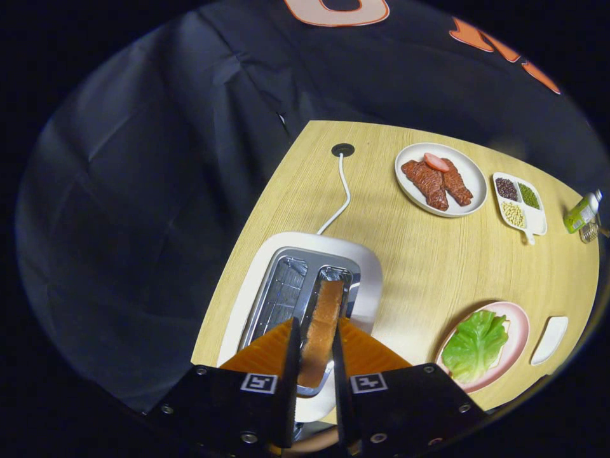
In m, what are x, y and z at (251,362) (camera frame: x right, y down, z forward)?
(-0.027, 0.072, 0.078)

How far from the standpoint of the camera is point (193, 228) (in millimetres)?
705

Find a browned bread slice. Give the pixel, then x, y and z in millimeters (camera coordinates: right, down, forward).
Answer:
[324, 324], at (12, 71, 123)

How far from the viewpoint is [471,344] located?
0.182 meters

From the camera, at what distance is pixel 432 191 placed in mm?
336

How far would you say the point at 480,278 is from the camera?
259 millimetres

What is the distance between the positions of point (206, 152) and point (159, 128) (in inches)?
9.35

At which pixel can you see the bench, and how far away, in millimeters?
(432, 267), 299 millimeters

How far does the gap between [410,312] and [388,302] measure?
4.3cm

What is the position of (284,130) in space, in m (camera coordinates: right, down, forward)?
(-0.092, -0.487, 0.803)

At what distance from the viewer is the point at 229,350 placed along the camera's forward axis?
15.0 cm

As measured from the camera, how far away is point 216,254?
2.670 feet

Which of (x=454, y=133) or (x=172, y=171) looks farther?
(x=172, y=171)

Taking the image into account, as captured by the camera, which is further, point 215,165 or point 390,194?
point 215,165

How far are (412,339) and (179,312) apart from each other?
748 millimetres

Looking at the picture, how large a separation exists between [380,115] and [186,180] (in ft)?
2.378

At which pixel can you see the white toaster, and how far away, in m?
(311, 267), 0.178 m

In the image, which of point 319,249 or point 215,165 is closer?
point 319,249

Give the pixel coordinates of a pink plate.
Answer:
(518, 331)

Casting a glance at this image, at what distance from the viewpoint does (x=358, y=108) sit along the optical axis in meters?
0.619

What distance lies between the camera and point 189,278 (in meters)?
0.681
